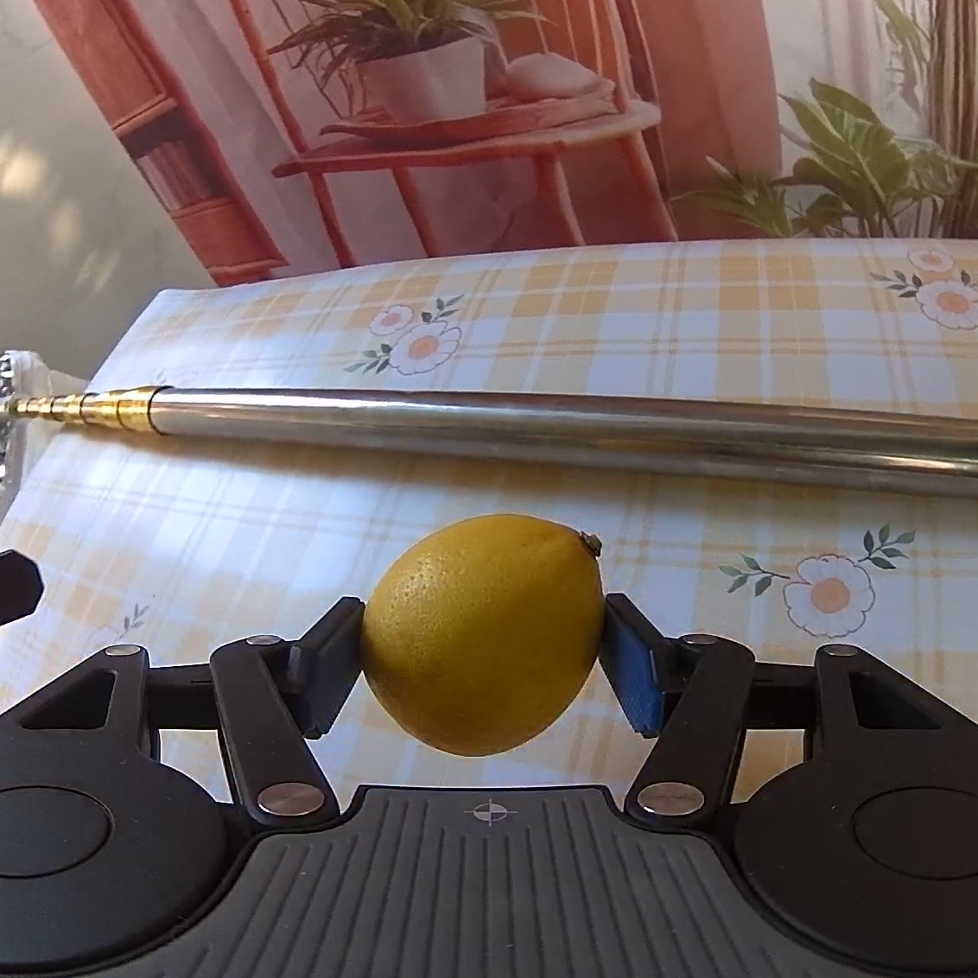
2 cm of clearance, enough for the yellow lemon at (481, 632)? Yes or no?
No.
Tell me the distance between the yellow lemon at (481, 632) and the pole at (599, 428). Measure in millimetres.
Estimated: 128 mm.
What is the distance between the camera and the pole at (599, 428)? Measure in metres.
The pole at (599, 428) sits about 0.227 m away.
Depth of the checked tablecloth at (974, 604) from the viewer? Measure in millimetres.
That's 162 mm.
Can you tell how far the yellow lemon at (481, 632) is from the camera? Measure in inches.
Somewhere near 4.4 in.
